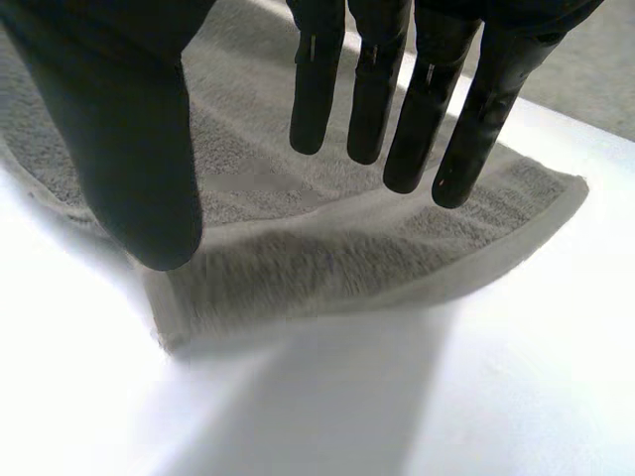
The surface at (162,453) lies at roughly 14.3 cm from the camera.
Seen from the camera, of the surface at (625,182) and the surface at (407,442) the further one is the surface at (625,182).
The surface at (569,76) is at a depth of 59.8 cm.
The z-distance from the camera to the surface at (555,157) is 45.7 cm.
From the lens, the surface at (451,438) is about 17.3 cm away.
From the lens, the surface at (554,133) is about 53.3 cm away.
